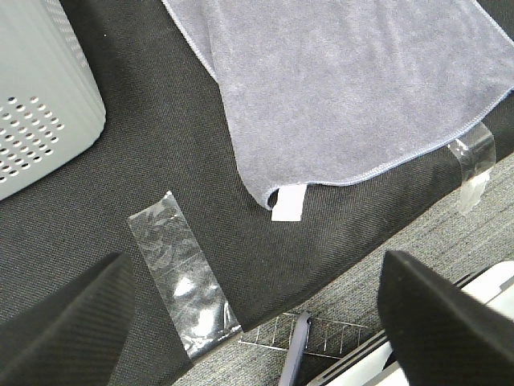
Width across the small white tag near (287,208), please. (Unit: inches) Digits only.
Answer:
0.9
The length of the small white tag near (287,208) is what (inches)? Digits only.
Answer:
1.2
